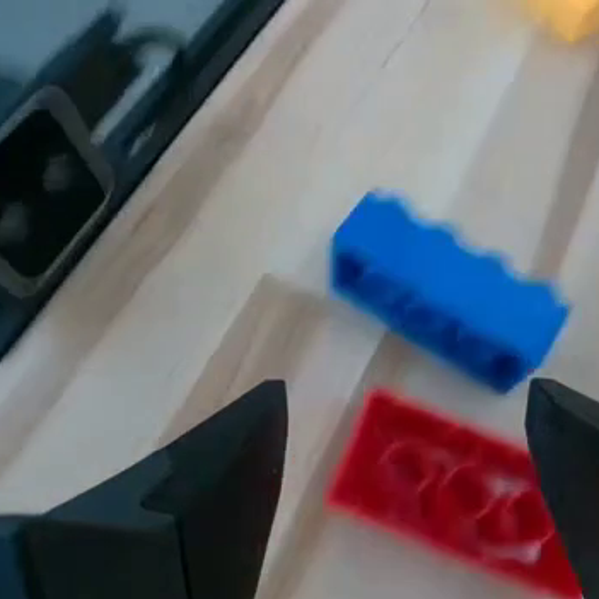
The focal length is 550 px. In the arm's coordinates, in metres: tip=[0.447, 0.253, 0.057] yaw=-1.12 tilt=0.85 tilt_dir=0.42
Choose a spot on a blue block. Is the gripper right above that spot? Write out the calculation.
Blue block: at (449, 314)
Going straight down, the gripper lands at: (393, 442)
Offset right in the picture ≈ 0.015 m
Offset up in the picture ≈ 0.032 m
Picture right, in the arm's axes = (cos(yaw), sin(yaw)) = (cos(-1.12), sin(-1.12)) = (0.436, -0.900)
Picture up, in the arm's axes = (-sin(yaw), cos(yaw)) = (0.900, 0.436)
Move = offset right × picture right + offset up × picture up = 0.015 × (0.436, -0.900) + 0.032 × (0.900, 0.436) = (0.035, 0.000) m
Goal = tip + move = (0.447, 0.253) + (0.035, 0.000) = (0.482, 0.253) m
Distance to move = √(0.035² + 0.000²) = 0.035 m
Lined up (within 0.02 m)? 0.035 ≥ 0.02, so no
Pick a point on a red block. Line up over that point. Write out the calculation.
Red block: at (453, 500)
Going straight down, the gripper lands at: (393, 442)
Offset right in the picture ≈ 0.014 m
Offset up in the picture ≈ -0.014 m
Picture right, in the arm's axes = (cos(yaw), sin(yaw)) = (cos(-1.12), sin(-1.12)) = (0.436, -0.900)
Picture up, in the arm's axes = (-sin(yaw), cos(yaw)) = (0.900, 0.436)
Move = offset right × picture right + offset up × picture up = 0.014 × (0.436, -0.900) + (-0.014) × (0.900, 0.436) = (-0.006, -0.019) m
Goal = tip + move = (0.447, 0.253) + (-0.006, -0.019) = (0.441, 0.234) m
Distance to move = √((-0.006)² + (-0.019)²) = 0.01992 m
Lined up before the move (within 0.02 m)? 0.01992 < 0.02, so yes
